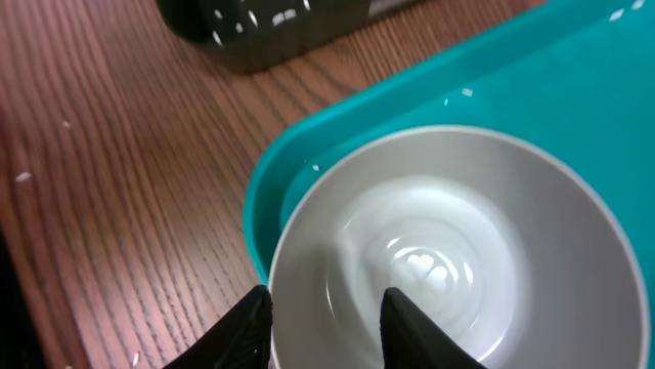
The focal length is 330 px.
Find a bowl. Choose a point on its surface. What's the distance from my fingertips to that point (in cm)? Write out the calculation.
Where the fingertips would meet: pixel (324, 305), depth ≈ 9.5 cm
Bowl: pixel (448, 215), depth ≈ 15.1 cm
Forward = object depth - fingertip depth = 15.1 - 9.5 = 5.6 cm
Right of the fingertips ≈ 5.7 cm
Down from the fingertips ≈ -2.0 cm
Straight-line distance = √(forward² + right² + down²) = √(5.6² + 5.7² + (-2.0)²) = 8.2 cm
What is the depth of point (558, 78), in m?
0.160
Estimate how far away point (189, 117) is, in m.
0.168
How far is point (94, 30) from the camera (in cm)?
17.5
